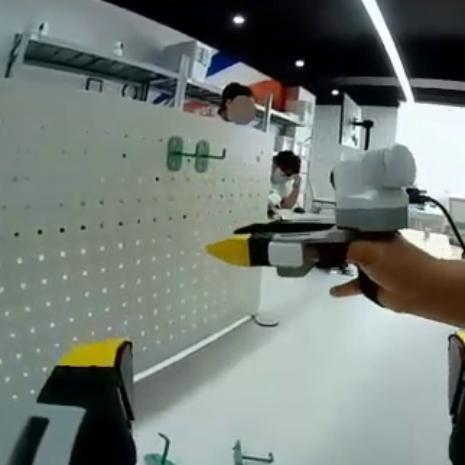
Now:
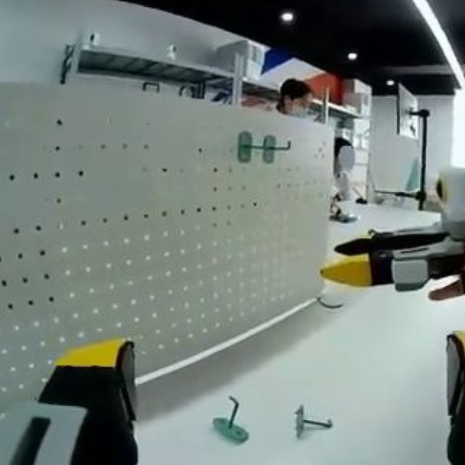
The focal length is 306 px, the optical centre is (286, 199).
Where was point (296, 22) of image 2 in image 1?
[247, 26]
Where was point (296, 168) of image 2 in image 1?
[231, 178]
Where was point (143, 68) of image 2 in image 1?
[88, 63]
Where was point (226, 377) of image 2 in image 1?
[158, 405]
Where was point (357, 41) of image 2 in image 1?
[306, 48]
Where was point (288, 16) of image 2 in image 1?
[239, 19]
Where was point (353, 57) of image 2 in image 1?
[300, 64]
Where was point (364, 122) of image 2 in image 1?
[306, 130]
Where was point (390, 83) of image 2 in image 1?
[335, 92]
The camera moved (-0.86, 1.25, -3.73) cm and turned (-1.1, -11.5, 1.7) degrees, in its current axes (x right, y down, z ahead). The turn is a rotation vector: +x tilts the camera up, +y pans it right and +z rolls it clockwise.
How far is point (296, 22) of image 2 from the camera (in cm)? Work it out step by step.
In image 1: (247, 26)
Lens distortion: too large to triangulate
Depth ≈ 360.0 cm
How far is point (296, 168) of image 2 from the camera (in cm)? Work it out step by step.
In image 1: (231, 178)
Lens distortion: small
Corrected for the turn = (231, 178) rotated by (1.1, 11.5, -1.7) degrees = (292, 173)
Disparity in y = 173 - 168 = 5 px, too small to triangulate
Depth ≈ 53.3 cm
